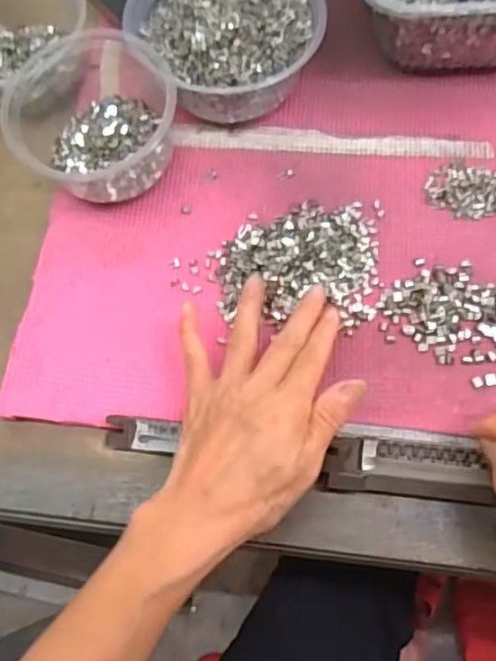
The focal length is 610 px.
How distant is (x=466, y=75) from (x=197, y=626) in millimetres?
887

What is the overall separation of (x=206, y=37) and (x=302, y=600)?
0.442m

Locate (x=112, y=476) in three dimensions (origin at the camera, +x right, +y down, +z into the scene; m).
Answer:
(-0.086, 0.093, 0.388)

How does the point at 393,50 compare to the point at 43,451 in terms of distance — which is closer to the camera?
the point at 43,451

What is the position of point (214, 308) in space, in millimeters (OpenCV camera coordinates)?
(-22, -14, 416)

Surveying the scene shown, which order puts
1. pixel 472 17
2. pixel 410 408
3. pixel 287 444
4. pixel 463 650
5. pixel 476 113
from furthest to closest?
pixel 463 650 → pixel 476 113 → pixel 472 17 → pixel 410 408 → pixel 287 444

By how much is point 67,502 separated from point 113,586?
3.56 inches

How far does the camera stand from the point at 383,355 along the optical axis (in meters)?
0.396

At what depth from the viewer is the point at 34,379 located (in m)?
0.405

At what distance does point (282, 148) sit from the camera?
1.527 ft

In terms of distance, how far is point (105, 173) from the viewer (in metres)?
0.440

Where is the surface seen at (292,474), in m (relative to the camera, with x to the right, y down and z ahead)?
(0.024, 0.077, 0.324)

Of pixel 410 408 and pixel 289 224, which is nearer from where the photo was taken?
pixel 410 408

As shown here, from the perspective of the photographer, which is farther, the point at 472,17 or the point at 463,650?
the point at 463,650

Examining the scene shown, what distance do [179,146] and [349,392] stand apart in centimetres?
23.7

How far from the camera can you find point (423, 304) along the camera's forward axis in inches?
15.88

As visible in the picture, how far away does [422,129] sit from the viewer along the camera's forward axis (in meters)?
0.464

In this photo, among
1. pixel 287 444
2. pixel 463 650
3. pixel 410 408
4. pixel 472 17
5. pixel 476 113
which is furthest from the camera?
pixel 463 650

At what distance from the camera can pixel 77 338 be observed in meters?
0.416

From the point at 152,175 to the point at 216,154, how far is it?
53 mm

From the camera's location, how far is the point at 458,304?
1.314 ft

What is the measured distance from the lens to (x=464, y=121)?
464 millimetres

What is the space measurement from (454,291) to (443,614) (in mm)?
723
